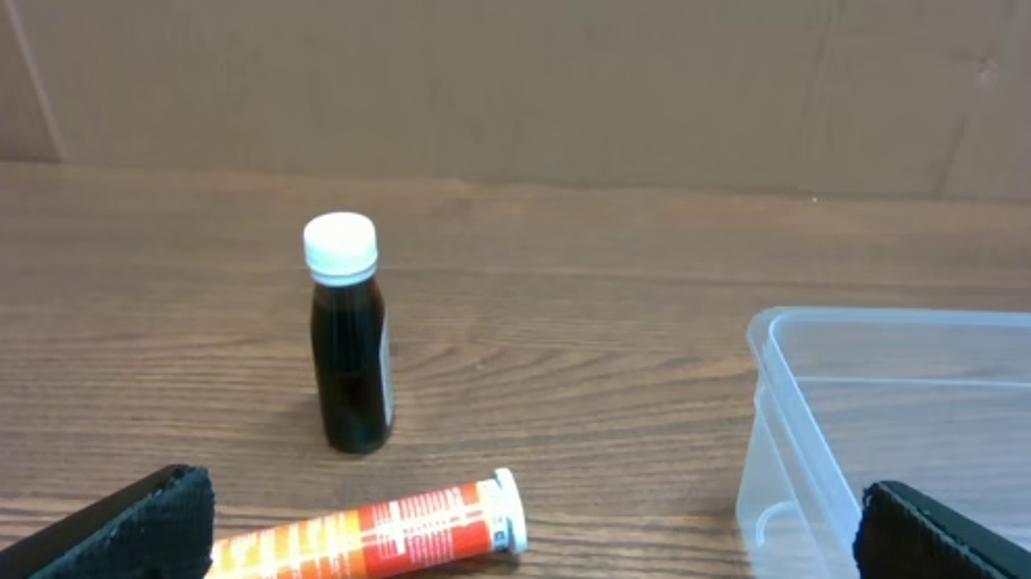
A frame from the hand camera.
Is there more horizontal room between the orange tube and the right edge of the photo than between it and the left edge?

yes

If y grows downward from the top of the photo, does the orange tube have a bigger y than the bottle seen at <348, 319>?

yes

